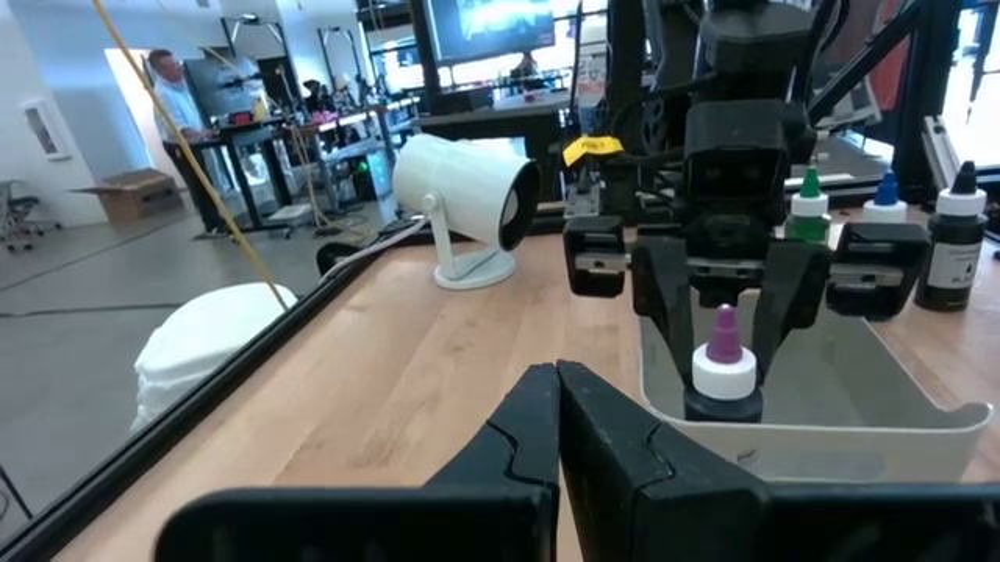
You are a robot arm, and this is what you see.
Question: In a camera coordinate system whose z axis points into the scene, would the green-tipped bottle located at (807, 225) sit at a higher z than the purple-tipped bottle located at (724, 398)?
Answer: yes

Question: In an image editor, if I drag the purple-tipped bottle located at (724, 398) horizontally until it overlaps the gripper, which direction, right or left, do I drag?
Answer: left

Question: Is it false that the green-tipped bottle located at (807, 225) is closer to the camera than the purple-tipped bottle located at (724, 398)?
Answer: yes

